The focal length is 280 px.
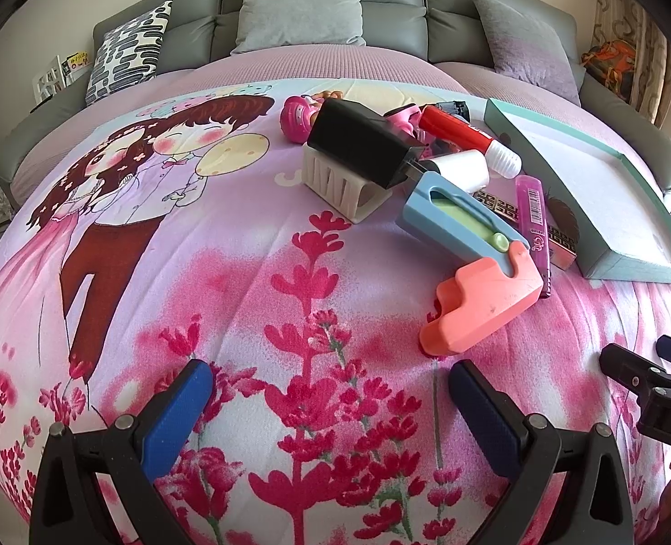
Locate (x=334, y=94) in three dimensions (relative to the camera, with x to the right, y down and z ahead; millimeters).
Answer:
(0, -166, 222)

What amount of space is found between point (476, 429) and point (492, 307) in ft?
0.159

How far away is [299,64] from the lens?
1.444ft

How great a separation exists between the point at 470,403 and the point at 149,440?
0.341ft

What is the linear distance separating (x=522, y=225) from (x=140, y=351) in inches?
8.33

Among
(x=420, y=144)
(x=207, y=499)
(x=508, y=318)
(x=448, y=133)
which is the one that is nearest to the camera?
(x=207, y=499)

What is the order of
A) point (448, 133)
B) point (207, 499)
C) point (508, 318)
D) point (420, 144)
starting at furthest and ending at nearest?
point (448, 133) > point (420, 144) > point (508, 318) > point (207, 499)

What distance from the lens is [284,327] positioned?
11.4 centimetres

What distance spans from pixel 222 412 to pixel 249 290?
5.7 centimetres

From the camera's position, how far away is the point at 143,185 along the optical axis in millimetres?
187

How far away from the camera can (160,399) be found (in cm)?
7.2

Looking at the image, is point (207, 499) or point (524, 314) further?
point (524, 314)

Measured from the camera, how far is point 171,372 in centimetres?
9.9

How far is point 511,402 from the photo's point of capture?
0.070m

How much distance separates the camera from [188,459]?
0.253 ft

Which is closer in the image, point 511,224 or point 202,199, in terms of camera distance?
point 511,224

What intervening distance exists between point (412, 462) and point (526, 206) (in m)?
0.148

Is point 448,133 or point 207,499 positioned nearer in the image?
point 207,499

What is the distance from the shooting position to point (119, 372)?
9.6cm

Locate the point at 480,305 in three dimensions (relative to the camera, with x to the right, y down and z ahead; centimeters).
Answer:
(5.8, 1.3, 10.0)

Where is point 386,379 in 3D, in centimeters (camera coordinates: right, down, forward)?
(2.0, 4.1, 10.1)

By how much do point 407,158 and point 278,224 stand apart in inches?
3.02

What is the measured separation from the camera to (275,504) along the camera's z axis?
0.070m
